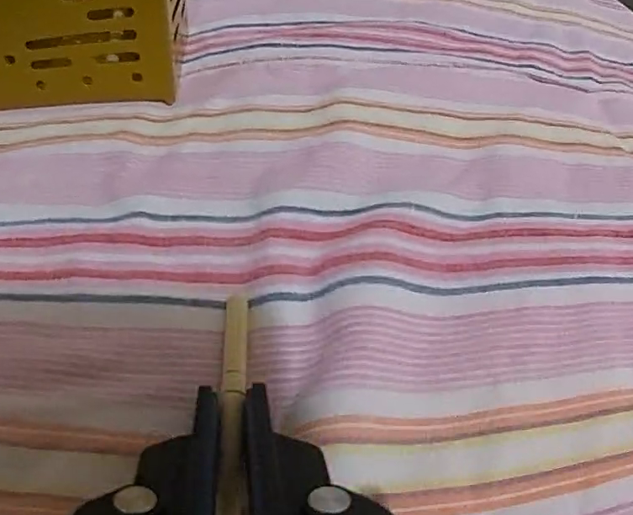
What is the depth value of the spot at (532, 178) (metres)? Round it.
0.19 metres.
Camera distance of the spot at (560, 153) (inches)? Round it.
8 inches.
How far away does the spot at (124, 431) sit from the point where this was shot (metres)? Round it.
0.12 metres.
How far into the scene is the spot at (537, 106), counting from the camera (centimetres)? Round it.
23 centimetres.
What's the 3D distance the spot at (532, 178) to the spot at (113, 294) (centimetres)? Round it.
16 centimetres.
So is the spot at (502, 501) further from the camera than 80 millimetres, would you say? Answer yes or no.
Yes.
